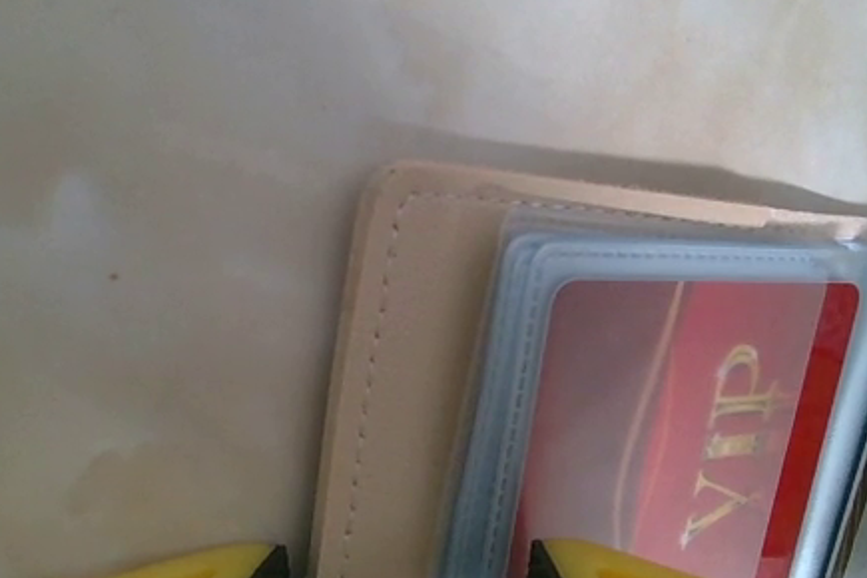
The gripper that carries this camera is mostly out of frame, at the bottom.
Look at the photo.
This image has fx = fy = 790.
### The red credit card @ (684,391) sideways from the fingers: how far? Use a full sentence.
Measured left/right from the fingertips, the red credit card @ (684,391) sits 4 cm to the right.

### Along the gripper's forward direction, how far do the fingertips have left to the tan card holder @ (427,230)? Use a full sentence.
Projected onto the approach axis, the distance from the fingertips to the tan card holder comes to 1 cm.

### Advance the TCP 3 cm along its approach direction: would it remain short of the red credit card @ (684,391)? Yes or no?
no

### In the wrist camera, up or down from the end effector centerline, how far is the tan card holder? Use a full sentence.
In the wrist view, the vertical jog that puts the tool tip in line with the tan card holder is 4 cm up.

